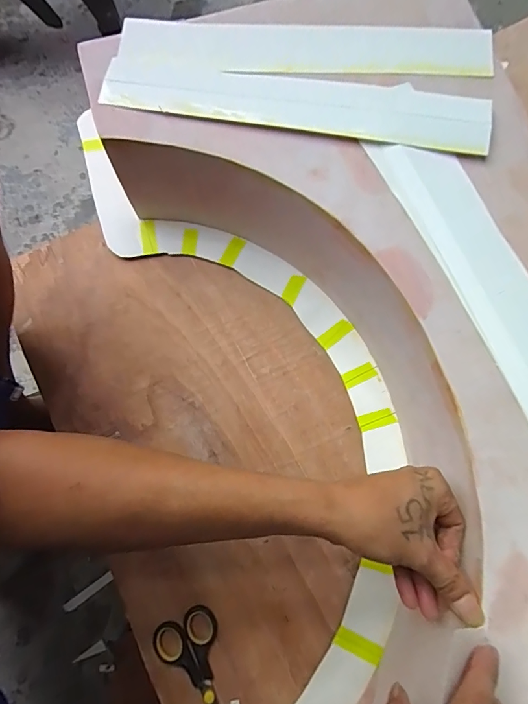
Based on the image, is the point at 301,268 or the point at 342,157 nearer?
the point at 342,157

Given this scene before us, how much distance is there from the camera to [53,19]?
0.78 m

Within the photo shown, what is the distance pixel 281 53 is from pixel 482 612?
0.49m

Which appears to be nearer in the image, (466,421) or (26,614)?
(466,421)

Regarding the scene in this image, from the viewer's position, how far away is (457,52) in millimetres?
377

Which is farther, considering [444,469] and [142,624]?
[142,624]

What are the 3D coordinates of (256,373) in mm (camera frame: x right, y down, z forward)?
(-9, 25, 463)

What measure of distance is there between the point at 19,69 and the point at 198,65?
78.9 cm

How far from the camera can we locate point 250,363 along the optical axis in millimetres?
465

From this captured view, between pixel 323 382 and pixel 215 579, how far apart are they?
23.7 centimetres

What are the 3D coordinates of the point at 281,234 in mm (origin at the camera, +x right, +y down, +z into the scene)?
(19, -131, 450)

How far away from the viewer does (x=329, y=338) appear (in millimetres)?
469

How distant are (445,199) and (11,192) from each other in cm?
82.6

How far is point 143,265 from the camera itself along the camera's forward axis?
49.7 cm

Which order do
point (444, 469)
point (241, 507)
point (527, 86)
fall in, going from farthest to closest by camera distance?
point (527, 86)
point (444, 469)
point (241, 507)

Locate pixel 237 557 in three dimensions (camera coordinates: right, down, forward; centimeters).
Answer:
(-2.8, 21.5, 41.9)

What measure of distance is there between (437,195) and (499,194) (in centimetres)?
5.4

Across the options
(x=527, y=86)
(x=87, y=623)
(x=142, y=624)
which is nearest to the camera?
(x=142, y=624)

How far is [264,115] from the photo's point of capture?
374 millimetres

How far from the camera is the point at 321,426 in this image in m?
0.45

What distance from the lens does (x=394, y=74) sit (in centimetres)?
37.3

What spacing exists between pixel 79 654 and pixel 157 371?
19.27 inches

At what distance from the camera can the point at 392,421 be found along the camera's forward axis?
1.458ft
